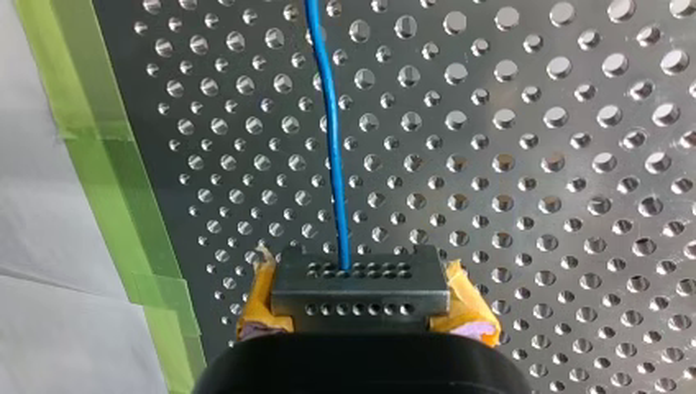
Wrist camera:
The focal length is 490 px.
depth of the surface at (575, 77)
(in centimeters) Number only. 19.6
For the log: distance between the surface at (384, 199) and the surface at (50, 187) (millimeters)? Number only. 216
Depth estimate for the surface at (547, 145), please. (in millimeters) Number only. 211
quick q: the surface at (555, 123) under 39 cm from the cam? Yep
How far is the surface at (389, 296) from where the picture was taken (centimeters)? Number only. 10.9
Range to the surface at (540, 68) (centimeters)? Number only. 19.8
